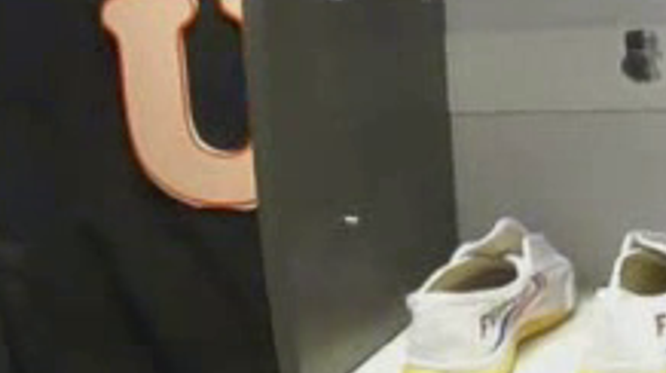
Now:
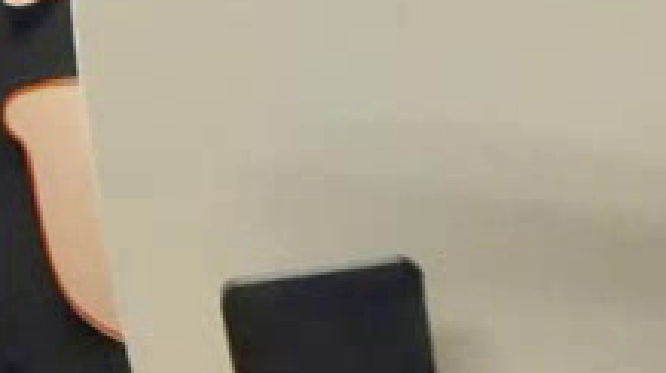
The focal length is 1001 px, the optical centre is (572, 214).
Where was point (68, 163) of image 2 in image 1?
[153, 55]
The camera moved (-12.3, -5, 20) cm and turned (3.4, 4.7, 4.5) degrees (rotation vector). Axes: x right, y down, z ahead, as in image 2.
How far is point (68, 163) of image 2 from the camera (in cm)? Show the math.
Match in image 1: (153, 55)
Lens distortion: too large to triangulate
Estimated depth ≈ 82.6 cm
